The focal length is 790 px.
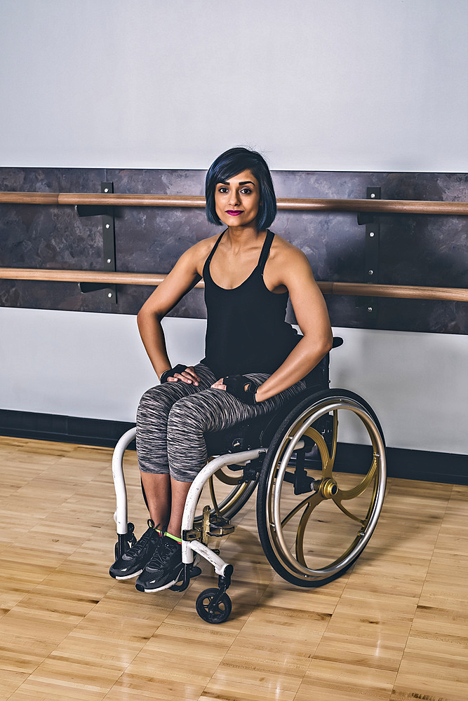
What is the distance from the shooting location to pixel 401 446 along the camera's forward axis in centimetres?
275

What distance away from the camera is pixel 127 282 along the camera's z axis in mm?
2768

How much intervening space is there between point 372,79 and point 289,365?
3.68 ft

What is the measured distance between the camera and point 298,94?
103 inches

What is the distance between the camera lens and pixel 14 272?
2.91 metres

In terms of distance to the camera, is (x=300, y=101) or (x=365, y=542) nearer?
(x=365, y=542)

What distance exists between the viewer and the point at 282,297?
6.89ft

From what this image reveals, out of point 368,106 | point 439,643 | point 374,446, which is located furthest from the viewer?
point 368,106

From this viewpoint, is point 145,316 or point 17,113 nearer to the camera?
point 145,316

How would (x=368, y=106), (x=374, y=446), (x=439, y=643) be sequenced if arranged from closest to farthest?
(x=439, y=643) → (x=374, y=446) → (x=368, y=106)

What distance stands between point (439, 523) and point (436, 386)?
500mm

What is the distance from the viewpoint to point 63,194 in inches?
109

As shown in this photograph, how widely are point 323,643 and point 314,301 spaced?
0.81 m

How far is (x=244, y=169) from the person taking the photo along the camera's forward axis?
202 centimetres

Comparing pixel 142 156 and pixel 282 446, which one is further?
pixel 142 156

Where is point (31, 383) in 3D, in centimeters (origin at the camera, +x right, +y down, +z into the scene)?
(-81, 13, 314)

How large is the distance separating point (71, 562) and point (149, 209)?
1302mm

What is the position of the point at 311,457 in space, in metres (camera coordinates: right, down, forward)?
(0.28, 0.39, 2.85)

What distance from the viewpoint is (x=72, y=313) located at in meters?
3.04

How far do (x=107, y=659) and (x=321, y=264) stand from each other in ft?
4.94

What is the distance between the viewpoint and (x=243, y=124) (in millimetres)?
2688

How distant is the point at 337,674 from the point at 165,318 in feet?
5.17

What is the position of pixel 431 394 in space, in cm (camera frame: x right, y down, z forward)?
(67, 15, 270)
